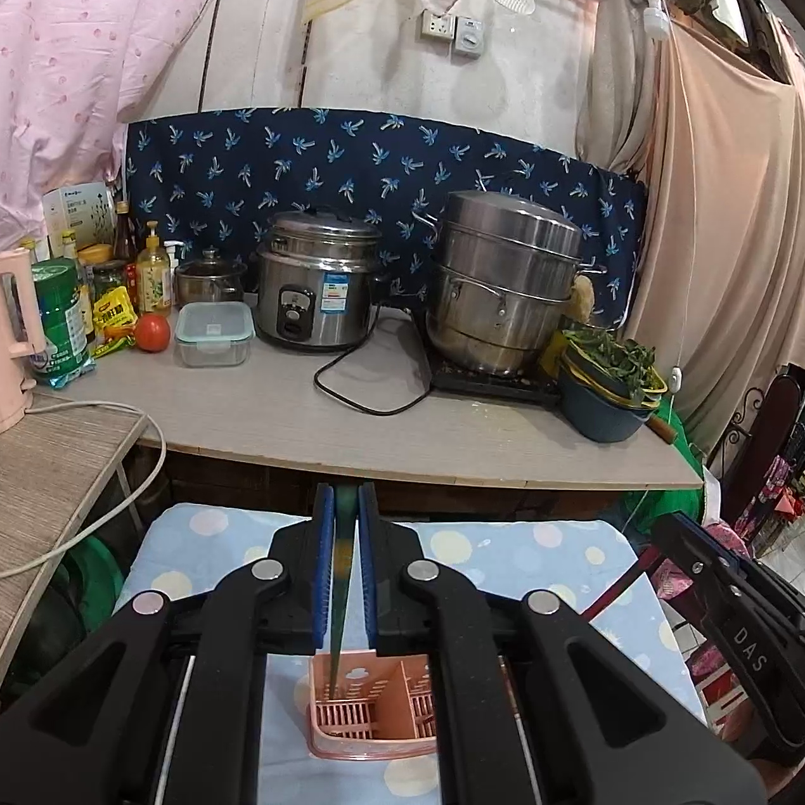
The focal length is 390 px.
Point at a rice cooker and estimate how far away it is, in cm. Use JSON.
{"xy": [321, 279], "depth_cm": 69.2}
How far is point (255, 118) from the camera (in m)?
0.766
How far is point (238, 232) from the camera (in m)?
0.954
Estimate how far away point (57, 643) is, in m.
0.381
